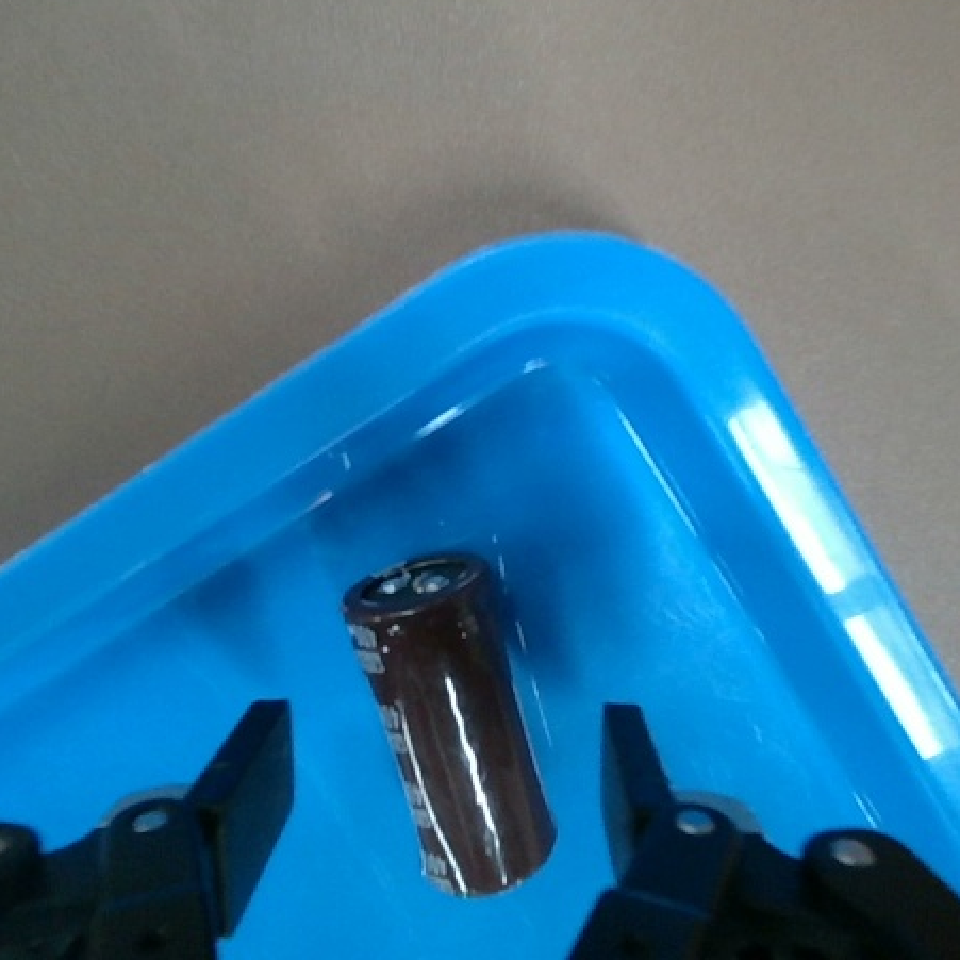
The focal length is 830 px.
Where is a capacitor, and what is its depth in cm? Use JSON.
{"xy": [448, 729], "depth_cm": 15.2}
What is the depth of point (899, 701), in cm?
14.3
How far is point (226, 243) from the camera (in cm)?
16.2
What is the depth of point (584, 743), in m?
0.18
